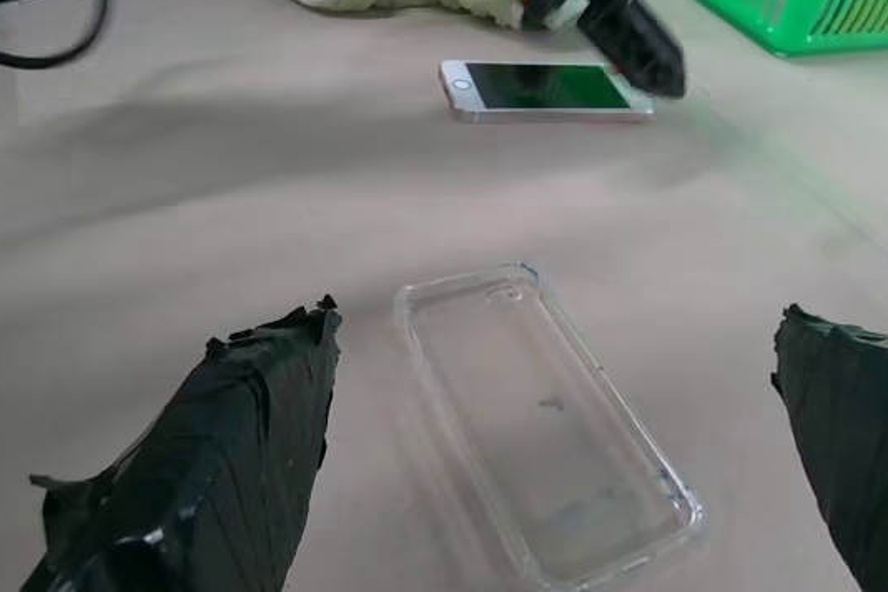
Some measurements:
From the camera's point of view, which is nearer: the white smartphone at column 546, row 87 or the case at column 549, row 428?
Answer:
the case
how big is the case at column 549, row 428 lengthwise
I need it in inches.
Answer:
approximately 4.7 in
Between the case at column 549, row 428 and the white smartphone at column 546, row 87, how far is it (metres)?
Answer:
approximately 0.215 m
